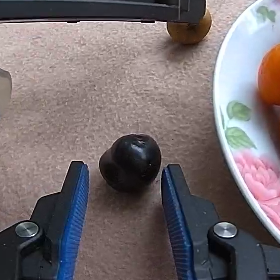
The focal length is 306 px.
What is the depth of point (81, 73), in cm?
19.4
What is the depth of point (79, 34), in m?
0.219
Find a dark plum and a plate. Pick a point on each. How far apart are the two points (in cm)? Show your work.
Dark plum: pixel (130, 162), depth ≈ 12.3 cm
Plate: pixel (238, 99), depth ≈ 12.6 cm
Offset in the image plane ≈ 5.4 cm
Depth offset = 12.6 - 12.3 = 0.3 cm
Distance = sqrt(offset in the image plane^2 + depth offset^2) = sqrt(5.4^2 + 0.3^2) = 5.4 cm
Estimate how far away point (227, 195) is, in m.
0.126
